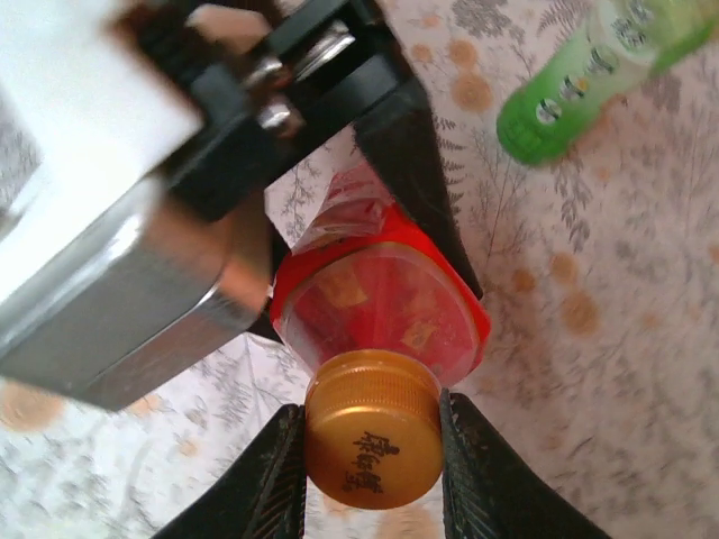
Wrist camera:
[request] Suppose the image is mirrored so that its top and bottom trade places. Is the green bottle seen at (627, 39) then on the right or left side?
[reply] Right.
[request] If a robot misplaced the ribbed orange-gold plastic screw cap seen at (373, 438) onto the green bottle seen at (627, 39)'s location, which direction in the image fixes it, right or left?
[reply] Left.
[request] Pulled directly away from the camera, would the ribbed orange-gold plastic screw cap seen at (373, 438) lead the way ahead of the green bottle seen at (627, 39)?
[reply] No.
[request] If you spun the picture half a turn, which of the ribbed orange-gold plastic screw cap seen at (373, 438) or the green bottle seen at (627, 39) would sit higher in the frame?
[reply] The ribbed orange-gold plastic screw cap.
[request] If you moved straight from the lens to each object at the same pace, which trip, to the ribbed orange-gold plastic screw cap seen at (373, 438) or the green bottle seen at (627, 39), would be quicker?
[reply] The ribbed orange-gold plastic screw cap.
